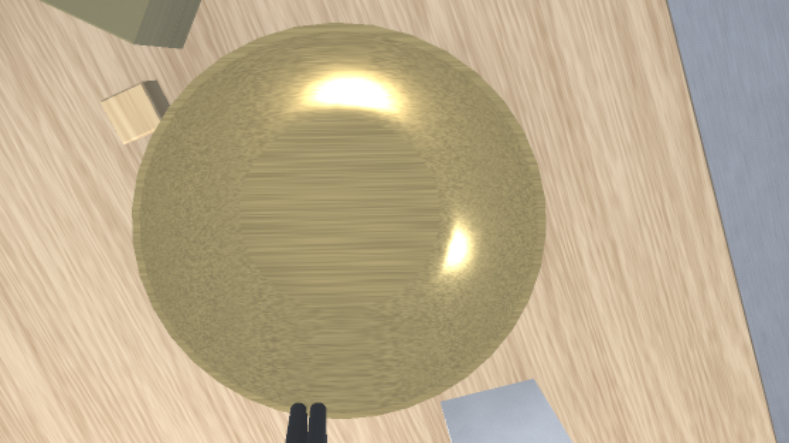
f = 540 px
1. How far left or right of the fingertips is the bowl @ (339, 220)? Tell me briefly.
Maybe 0.7 cm to the right.
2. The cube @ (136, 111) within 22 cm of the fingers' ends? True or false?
true
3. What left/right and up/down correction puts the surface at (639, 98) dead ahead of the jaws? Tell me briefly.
Roughly 13.7 cm to the right and 8.4 cm up.
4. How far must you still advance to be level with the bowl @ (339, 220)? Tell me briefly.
10.4 cm more.
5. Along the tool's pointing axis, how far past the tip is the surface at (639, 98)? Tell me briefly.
Approximately 10.8 cm.
